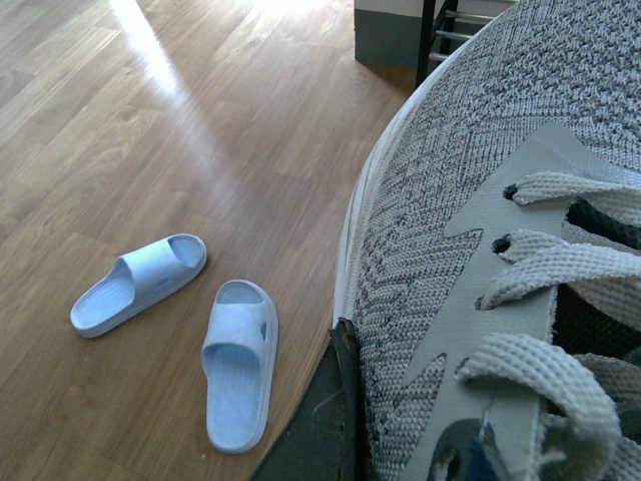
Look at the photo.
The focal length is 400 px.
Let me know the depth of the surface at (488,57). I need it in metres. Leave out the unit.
0.115
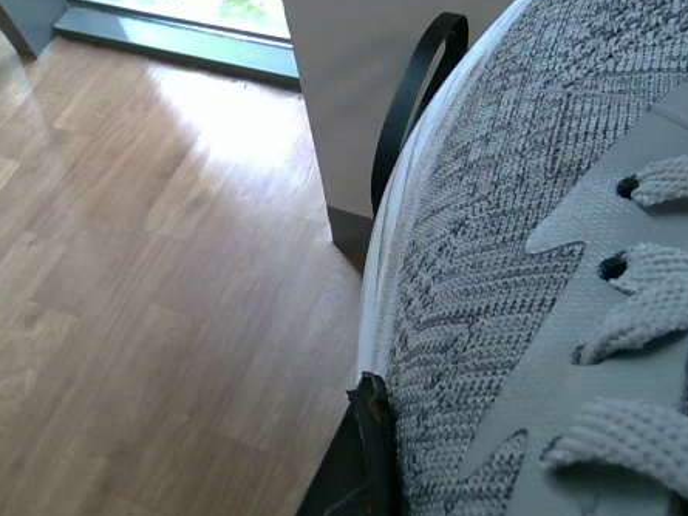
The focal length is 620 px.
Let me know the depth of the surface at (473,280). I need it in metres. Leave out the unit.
0.088
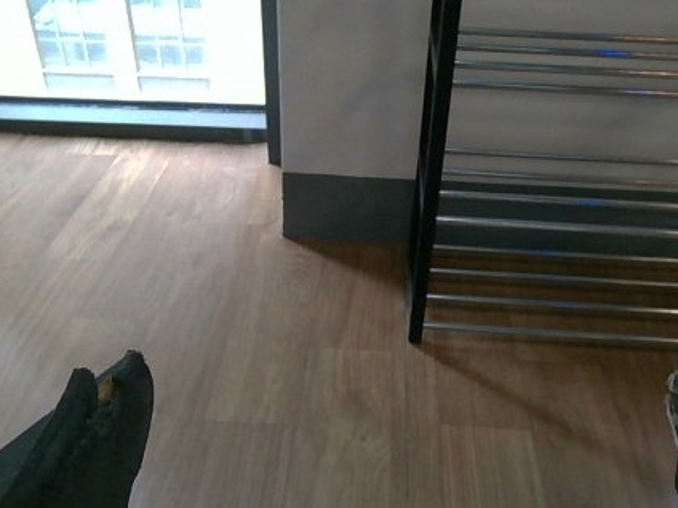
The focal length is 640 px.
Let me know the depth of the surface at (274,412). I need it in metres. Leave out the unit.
0.716
